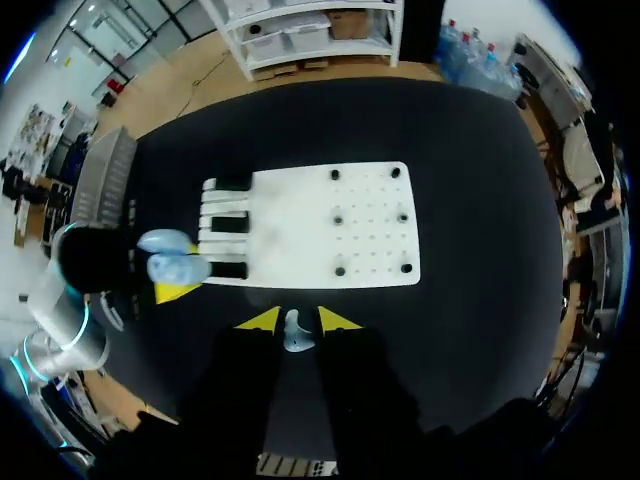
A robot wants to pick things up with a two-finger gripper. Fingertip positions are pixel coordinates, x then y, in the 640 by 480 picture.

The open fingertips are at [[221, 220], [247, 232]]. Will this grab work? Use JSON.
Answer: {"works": false, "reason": "too_narrow"}

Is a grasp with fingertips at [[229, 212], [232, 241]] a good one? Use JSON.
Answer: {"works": true}

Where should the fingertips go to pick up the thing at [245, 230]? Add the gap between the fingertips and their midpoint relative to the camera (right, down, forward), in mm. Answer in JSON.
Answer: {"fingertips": [[233, 210], [234, 242]], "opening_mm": 44, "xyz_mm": [-97, -9, 269]}

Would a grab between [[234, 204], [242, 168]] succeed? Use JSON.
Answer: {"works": true}

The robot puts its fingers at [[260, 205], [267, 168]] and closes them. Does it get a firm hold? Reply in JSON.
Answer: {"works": false, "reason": "misses"}

